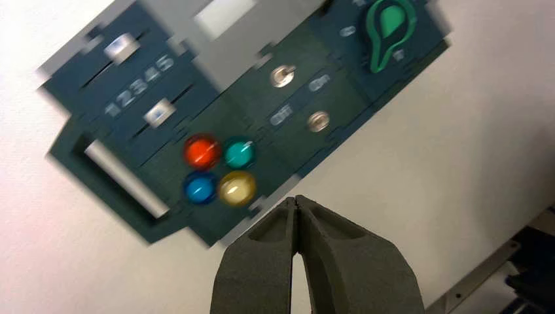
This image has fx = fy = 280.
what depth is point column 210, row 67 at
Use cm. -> 24.5 cm
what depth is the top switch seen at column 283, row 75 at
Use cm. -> 25.5 cm
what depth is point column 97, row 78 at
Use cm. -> 23.3 cm
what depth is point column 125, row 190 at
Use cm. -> 26.3 cm
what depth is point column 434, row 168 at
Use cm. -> 38.4 cm
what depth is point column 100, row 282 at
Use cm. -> 28.9 cm
